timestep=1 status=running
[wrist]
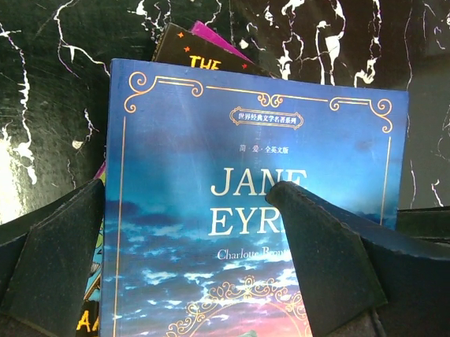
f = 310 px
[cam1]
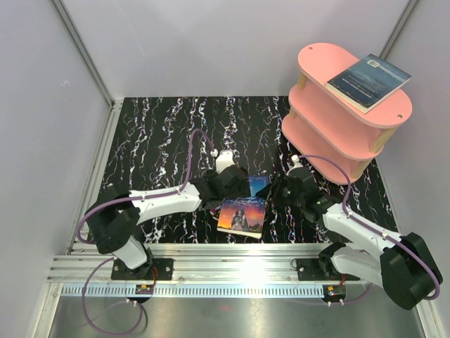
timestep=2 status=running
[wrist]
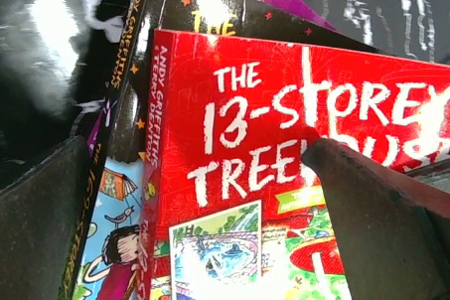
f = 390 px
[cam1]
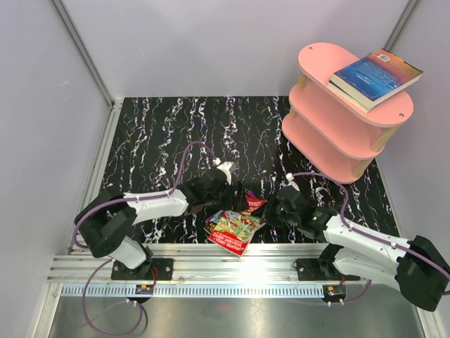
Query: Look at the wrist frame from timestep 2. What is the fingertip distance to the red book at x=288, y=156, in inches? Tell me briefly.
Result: 1.2 inches.
